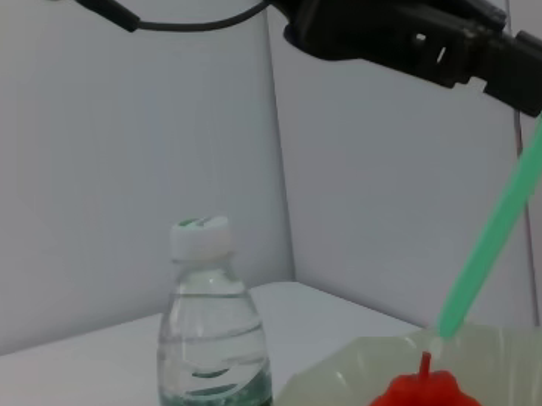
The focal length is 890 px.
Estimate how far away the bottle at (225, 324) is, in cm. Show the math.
Actual size ≈ 5.4 cm
Endpoints: (160, 328), (262, 322)
Size in the image = √((262 - 160)² + (328 - 322)²) = 102 px
Depth = focal length · actual size / size in the image = 890 · 5.4 / 102 = 47.1 cm
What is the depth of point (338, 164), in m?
0.916
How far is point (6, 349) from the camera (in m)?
0.862
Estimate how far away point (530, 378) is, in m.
0.603
